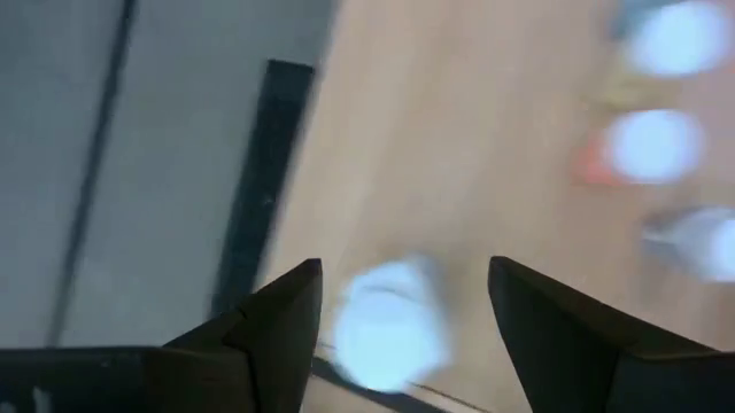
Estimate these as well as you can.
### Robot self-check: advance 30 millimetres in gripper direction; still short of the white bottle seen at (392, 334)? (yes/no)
No.

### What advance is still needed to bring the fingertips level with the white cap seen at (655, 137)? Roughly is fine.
Around 38 millimetres to go.

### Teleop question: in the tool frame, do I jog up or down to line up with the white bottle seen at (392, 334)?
Move down.

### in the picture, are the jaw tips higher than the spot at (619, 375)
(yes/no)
Yes.

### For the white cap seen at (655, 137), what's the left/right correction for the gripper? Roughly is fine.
93 millimetres right or so.

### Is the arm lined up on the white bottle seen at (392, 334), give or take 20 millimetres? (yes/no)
No.

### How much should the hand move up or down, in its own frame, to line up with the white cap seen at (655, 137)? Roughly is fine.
35 millimetres up.

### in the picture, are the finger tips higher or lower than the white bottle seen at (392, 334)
The finger tips are higher in the picture.

